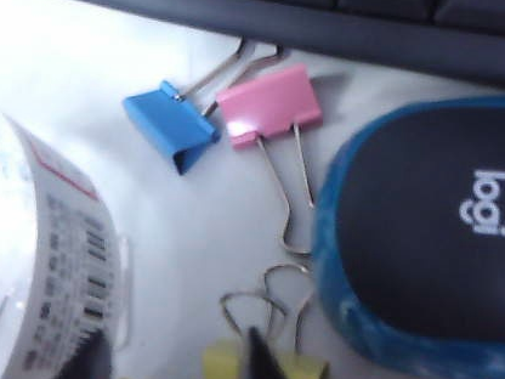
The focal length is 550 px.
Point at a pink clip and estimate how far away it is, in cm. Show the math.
Pixel: (265, 107)
Endpoints: (226, 121), (313, 91)
Size in the image = sqrt((313 - 226)^2 + (121 - 91)^2) = 92 px
Physical size: about 2.5 cm
Distance = focal length * physical size / size in the image = 550 * 2.5 / 92 = 14.9 cm
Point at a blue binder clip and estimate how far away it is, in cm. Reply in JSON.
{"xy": [165, 113], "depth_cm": 15.6}
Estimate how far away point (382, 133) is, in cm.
11.4
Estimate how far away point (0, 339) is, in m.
0.093
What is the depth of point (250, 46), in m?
0.165
